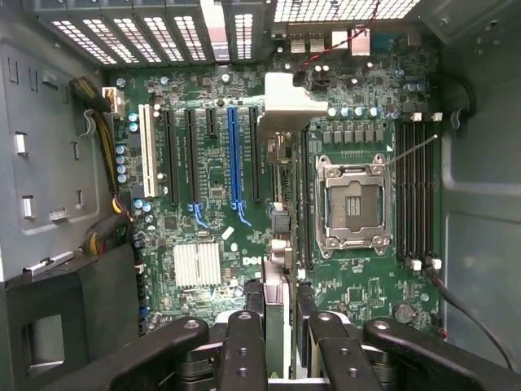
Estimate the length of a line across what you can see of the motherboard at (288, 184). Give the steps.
Physical size ~ 31.4 cm
Endpoints: (119, 187), (438, 182)
Size in the image = sqrt((438 - 119)**2 + (187 - 182)**2) = 319 px
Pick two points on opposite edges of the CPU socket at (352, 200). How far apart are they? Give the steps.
Physical size ~ 8.2 cm
Endpoints: (352, 165), (354, 248)
Size in the image = sqrt((354 - 352)**2 + (248 - 165)**2) = 83 px
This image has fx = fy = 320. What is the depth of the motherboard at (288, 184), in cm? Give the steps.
Depth = focal length * physical size / size in the image = 320 * 31.4 / 319 = 31.5 cm
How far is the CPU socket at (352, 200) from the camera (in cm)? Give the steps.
Depth = focal length * physical size / size in the image = 320 * 8.2 / 83 = 31.6 cm
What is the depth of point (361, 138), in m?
0.310
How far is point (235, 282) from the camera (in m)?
0.319
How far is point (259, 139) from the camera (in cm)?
30.6
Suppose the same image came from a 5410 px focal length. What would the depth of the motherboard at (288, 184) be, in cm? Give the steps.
Depth = focal length * physical size / size in the image = 5410 * 31.4 / 319 = 532.5 cm
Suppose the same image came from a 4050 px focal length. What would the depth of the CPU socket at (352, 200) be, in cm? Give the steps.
Depth = focal length * physical size / size in the image = 4050 * 8.2 / 83 = 400.1 cm
